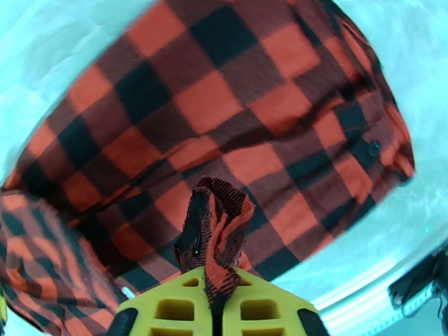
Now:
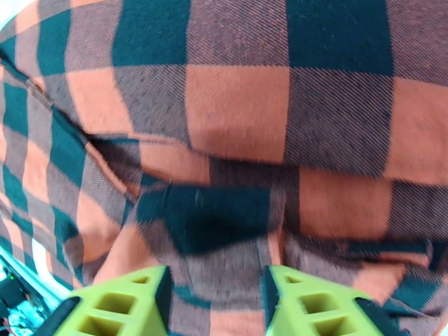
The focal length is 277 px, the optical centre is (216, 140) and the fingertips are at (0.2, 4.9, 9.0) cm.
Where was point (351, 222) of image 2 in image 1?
[292, 113]
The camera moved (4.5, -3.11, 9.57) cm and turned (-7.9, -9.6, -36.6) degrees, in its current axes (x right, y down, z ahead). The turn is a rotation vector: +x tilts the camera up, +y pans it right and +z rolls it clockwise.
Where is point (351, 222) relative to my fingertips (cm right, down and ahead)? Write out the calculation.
Match in image 1: (292, 113)
Lens distortion: too large to triangulate
Depth ≈ 9.8 cm
Right of the camera ≈ 5.5 cm
Down from the camera ≈ 3.4 cm
From the fingertips = (right, down, depth) - fingertips = (5.5, 3.4, 9.8) - (0.2, 4.9, 9.0) = (5.3, -1.5, 0.8) cm
Would closing now pinch that exact spot? no
